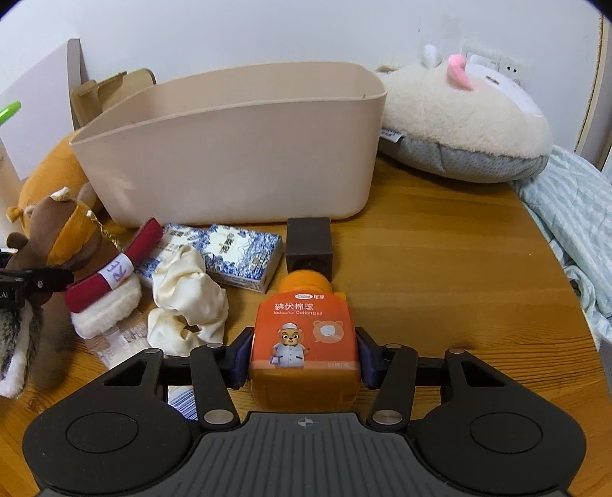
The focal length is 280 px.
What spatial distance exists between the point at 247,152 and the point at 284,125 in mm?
33

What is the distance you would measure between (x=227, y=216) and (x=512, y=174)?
0.983ft

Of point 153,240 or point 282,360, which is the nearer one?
point 282,360

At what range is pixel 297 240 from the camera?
19.8 centimetres

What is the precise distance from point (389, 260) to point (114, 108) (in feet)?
1.15

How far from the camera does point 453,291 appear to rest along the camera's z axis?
20.2cm

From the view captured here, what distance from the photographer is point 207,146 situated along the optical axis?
0.596 ft

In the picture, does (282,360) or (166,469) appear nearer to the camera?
(166,469)

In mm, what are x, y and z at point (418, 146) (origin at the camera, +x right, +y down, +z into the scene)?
(116, -126, 260)

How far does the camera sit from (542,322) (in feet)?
0.57

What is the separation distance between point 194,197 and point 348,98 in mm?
144

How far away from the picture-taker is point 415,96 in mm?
235

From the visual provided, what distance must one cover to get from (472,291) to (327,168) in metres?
0.15

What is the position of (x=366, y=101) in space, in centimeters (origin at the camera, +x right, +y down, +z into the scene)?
(4.0, -11.0, 16.2)

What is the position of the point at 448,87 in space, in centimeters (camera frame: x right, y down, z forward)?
(14.1, -17.9, 21.5)

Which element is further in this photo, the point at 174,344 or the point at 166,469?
the point at 174,344

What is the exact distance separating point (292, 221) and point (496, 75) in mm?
324

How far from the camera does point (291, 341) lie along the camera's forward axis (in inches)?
4.44

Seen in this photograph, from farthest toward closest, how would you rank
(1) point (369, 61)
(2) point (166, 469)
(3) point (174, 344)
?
(1) point (369, 61)
(3) point (174, 344)
(2) point (166, 469)

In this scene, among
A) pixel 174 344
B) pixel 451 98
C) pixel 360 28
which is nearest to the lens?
pixel 174 344

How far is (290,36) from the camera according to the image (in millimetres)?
378

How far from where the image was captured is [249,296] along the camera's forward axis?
0.677 feet

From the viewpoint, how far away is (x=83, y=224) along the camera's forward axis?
0.17 meters
